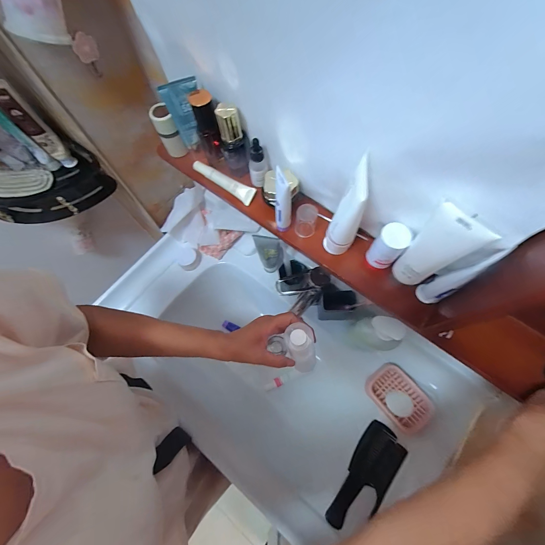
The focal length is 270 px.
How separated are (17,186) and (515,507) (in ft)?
2.856

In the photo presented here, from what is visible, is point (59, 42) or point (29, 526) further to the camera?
point (59, 42)

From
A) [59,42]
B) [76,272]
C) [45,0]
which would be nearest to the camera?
[45,0]

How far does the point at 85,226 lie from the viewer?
714mm

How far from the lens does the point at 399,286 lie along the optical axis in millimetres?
385

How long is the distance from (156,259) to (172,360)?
266 millimetres

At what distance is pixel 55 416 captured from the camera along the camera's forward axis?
230 mm

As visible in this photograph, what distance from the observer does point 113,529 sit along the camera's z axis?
0.220 meters

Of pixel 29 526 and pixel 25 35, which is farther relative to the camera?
pixel 25 35

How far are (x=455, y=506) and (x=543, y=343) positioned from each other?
0.244 m

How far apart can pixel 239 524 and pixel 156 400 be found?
892 mm

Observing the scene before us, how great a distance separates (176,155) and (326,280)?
14.01 inches

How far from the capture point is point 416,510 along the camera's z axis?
25.3cm

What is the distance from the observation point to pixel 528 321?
0.362m

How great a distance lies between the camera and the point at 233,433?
0.642 meters

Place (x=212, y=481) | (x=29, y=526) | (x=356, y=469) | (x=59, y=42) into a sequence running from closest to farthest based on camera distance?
(x=29, y=526) < (x=59, y=42) < (x=356, y=469) < (x=212, y=481)

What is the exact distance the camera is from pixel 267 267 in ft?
2.157

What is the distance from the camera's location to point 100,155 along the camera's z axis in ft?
1.673

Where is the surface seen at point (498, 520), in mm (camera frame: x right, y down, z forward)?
(197, 216, 231)

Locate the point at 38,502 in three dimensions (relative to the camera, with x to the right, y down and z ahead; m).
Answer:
(-0.158, 0.156, 0.179)

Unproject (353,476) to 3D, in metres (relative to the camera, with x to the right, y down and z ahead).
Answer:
(0.162, 0.408, 0.533)

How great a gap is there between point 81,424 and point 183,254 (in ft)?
1.614

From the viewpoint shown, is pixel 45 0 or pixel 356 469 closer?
pixel 45 0
